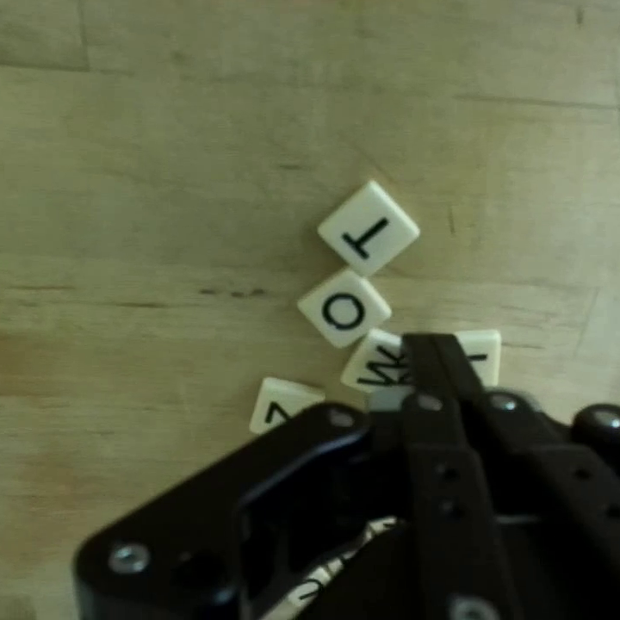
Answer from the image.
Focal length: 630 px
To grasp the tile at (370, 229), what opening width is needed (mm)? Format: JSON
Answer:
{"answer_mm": 19}
